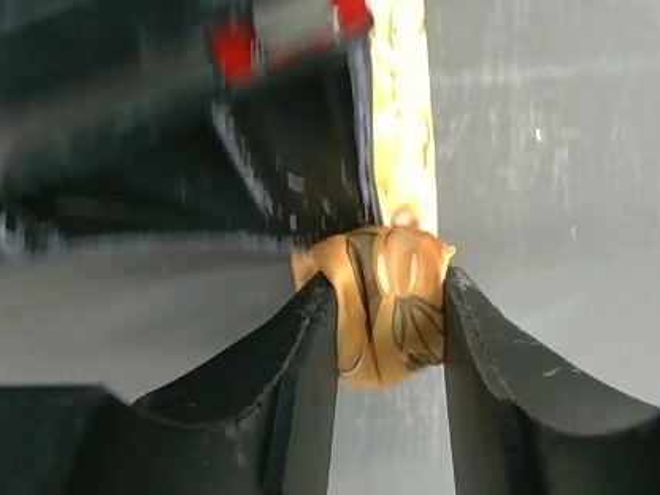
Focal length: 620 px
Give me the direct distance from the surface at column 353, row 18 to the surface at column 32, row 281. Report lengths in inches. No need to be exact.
5 in
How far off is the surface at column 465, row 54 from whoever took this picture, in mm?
158 mm
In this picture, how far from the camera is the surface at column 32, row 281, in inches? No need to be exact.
7 in
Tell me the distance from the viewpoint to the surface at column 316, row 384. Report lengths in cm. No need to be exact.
10 cm
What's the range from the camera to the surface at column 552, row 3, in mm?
154 mm
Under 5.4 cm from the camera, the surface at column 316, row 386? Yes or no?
No
